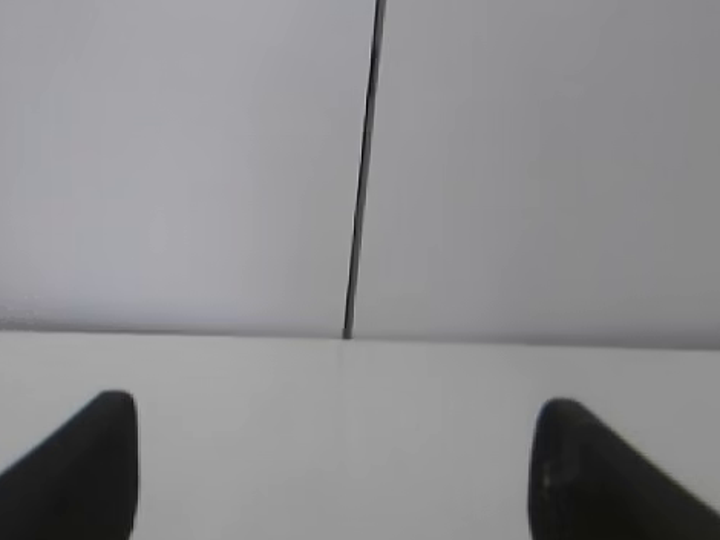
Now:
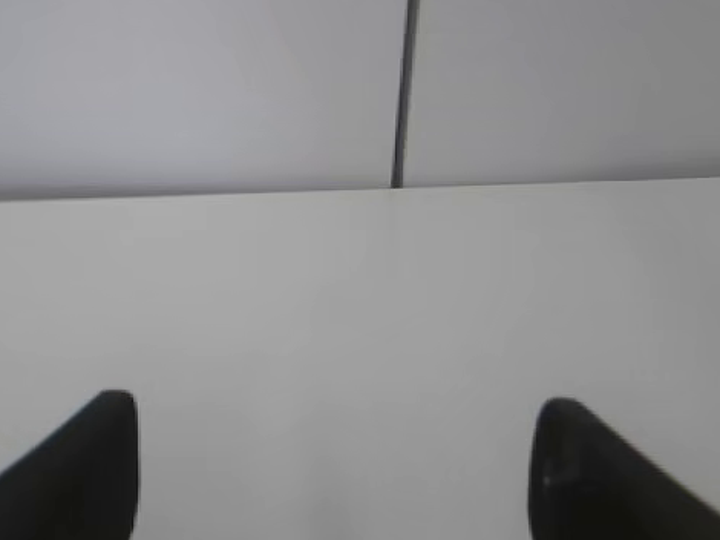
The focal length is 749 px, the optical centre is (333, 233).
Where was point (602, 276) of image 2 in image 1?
hidden
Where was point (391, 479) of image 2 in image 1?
out of view
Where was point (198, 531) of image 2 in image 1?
out of view
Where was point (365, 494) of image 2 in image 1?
out of view
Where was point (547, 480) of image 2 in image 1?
on the gripper
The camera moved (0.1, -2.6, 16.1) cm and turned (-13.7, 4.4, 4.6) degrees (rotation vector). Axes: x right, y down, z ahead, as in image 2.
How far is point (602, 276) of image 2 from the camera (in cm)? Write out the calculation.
Match in image 1: hidden, so can't triangulate
Estimated depth ~ 45.0 cm
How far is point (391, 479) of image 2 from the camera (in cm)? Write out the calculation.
Match in image 1: out of view, so can't triangulate
Estimated depth ~ 31.6 cm
